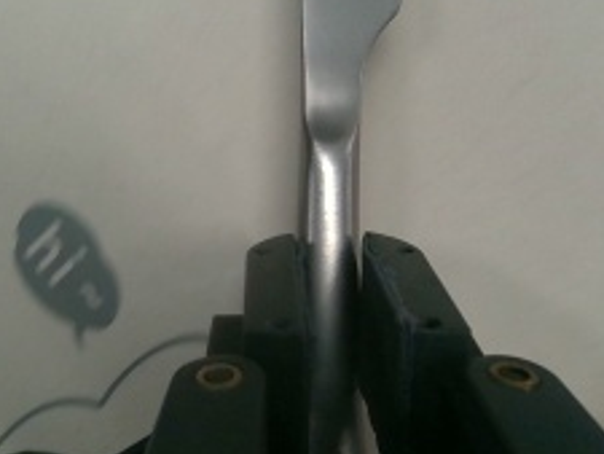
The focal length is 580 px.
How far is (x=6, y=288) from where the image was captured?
0.122 m

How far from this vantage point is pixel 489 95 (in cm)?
12.7

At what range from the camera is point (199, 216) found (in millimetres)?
124

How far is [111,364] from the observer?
119 millimetres

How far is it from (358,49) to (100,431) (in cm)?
9.1

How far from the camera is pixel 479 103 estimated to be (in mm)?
127

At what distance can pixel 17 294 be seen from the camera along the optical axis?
0.400ft

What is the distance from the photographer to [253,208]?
0.124m

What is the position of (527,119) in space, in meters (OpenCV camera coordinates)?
(0.047, -0.022, 0.126)

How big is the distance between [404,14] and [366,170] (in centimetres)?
3.6

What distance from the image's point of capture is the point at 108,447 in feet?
0.379

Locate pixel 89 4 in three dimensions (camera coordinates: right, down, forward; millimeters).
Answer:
(-49, -51, 133)

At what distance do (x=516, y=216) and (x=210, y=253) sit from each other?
2.52 inches

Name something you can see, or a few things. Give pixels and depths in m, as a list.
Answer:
- knife [331,130]: 0.108 m
